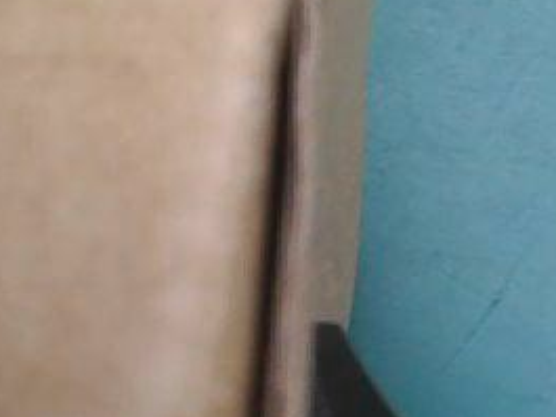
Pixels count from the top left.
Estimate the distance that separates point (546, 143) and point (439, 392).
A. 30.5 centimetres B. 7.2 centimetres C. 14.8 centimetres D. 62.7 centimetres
B
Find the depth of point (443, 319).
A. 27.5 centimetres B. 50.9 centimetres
A
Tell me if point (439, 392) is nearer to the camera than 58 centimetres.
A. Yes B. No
A
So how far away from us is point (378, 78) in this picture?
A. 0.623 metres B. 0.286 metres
B
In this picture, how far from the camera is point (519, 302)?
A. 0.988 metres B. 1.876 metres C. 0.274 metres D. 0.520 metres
C
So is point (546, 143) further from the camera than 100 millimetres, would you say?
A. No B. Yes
B
